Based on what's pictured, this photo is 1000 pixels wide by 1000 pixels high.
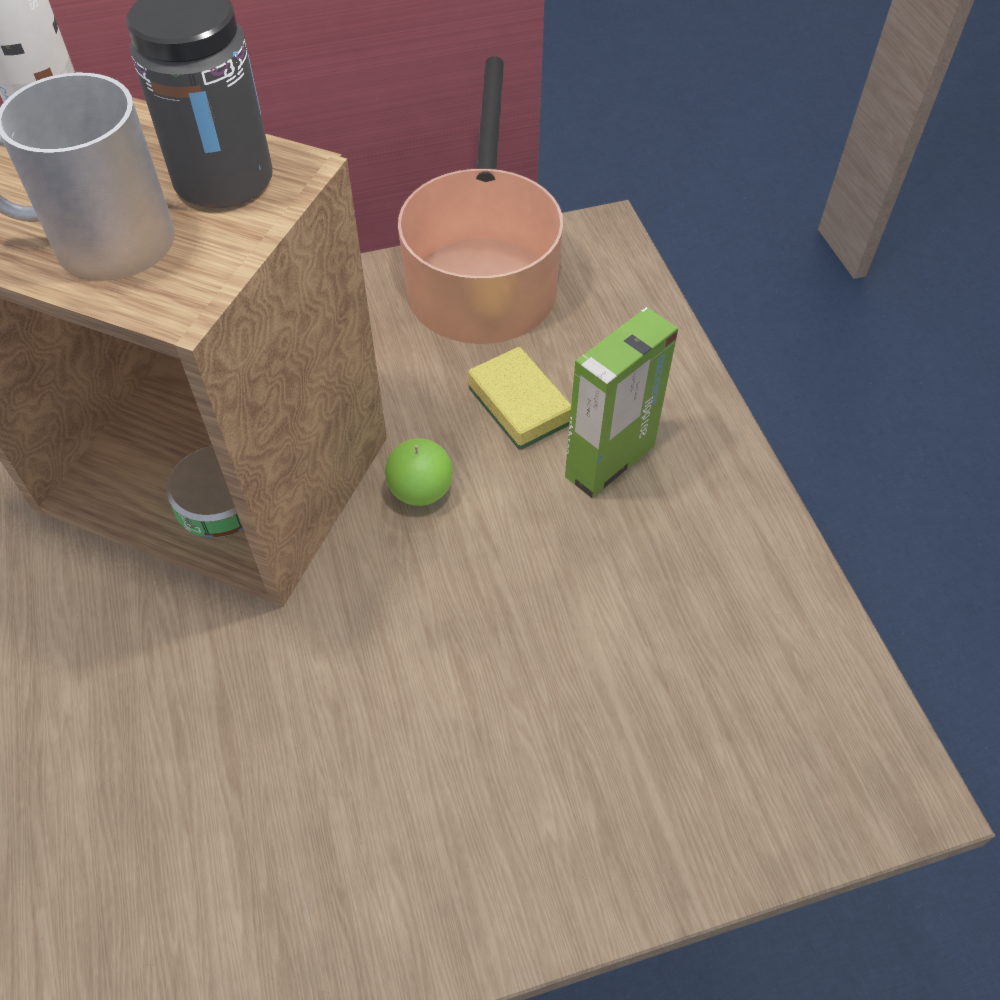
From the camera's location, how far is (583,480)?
3.145 ft

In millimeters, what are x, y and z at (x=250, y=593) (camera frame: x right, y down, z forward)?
(-221, 83, 907)

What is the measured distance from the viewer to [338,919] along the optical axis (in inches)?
29.56

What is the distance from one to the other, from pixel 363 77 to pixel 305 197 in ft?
2.496

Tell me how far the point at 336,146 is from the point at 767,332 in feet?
3.722

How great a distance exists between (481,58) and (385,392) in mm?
631

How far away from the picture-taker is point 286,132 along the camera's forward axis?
1417 millimetres

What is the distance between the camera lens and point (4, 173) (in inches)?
28.85

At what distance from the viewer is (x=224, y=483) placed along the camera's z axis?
36.16 inches

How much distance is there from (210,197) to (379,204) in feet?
2.945

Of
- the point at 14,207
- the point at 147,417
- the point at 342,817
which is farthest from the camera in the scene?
the point at 147,417

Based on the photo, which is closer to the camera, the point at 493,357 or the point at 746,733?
the point at 746,733

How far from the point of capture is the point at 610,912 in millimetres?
754

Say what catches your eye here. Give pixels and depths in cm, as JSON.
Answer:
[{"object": "jar", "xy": [201, 99], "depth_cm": 63.7}, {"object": "sponge", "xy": [519, 397], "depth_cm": 100.3}]

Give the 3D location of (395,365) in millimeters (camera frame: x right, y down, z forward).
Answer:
(-109, -140, 1065)

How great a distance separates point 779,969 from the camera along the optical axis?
1495 millimetres

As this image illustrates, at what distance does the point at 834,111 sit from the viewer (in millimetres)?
2693

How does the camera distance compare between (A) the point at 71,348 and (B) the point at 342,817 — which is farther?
(A) the point at 71,348
